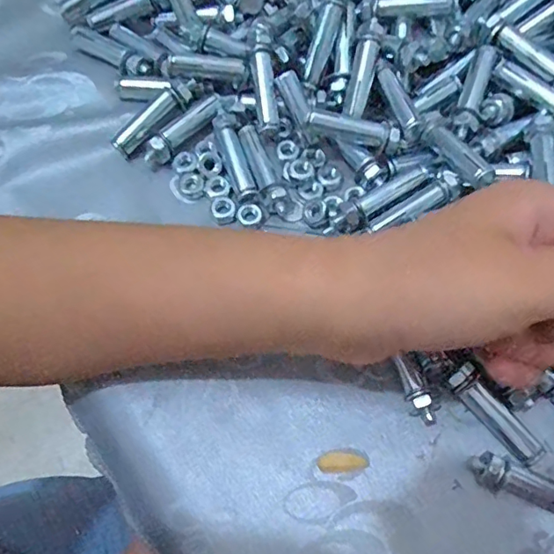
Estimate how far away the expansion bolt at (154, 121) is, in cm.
28.6
